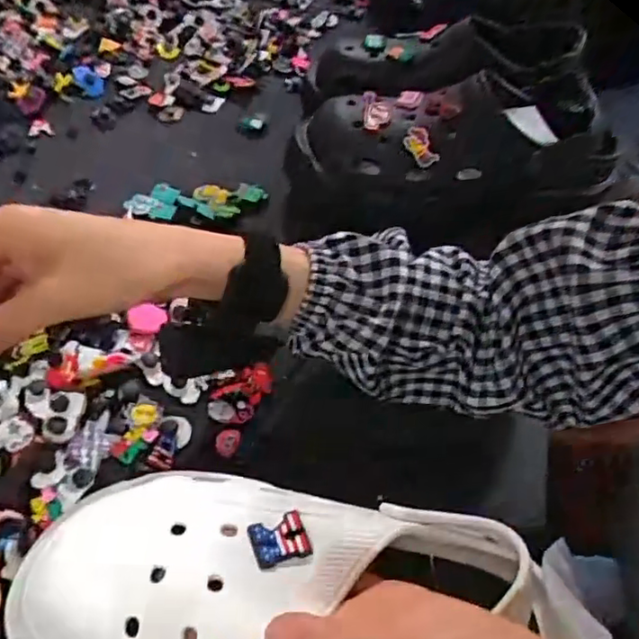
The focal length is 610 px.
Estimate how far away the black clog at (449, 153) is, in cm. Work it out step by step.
Edge pixels: (284, 159), (618, 159)
Real size ≈ 28.6 cm
Size in the image = 618 - 284 = 334 px
Depth = focal length · real size / size in the image = 610 · 28.6 / 334 = 52.2 cm
